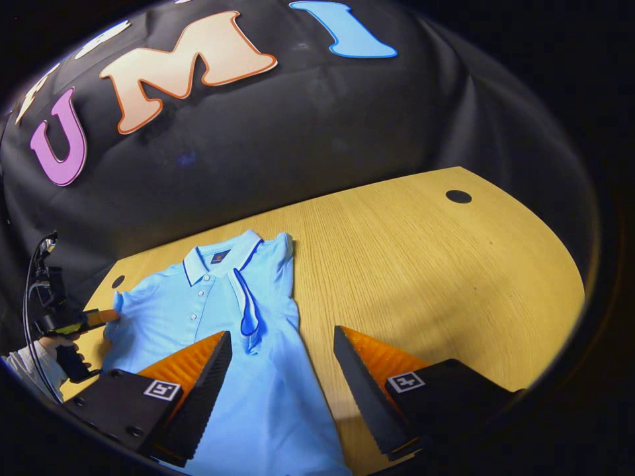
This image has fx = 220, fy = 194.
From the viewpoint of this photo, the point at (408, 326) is 7.6 inches away.
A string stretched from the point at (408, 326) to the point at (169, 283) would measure 15.8 inches.
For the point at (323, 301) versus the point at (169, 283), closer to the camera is the point at (323, 301).
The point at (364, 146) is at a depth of 16.1 inches.
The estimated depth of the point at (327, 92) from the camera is 12.6 inches.
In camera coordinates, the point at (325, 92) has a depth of 12.5 inches.
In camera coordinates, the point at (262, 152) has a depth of 14.9 inches.
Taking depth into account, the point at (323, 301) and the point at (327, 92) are 16.2 inches apart.
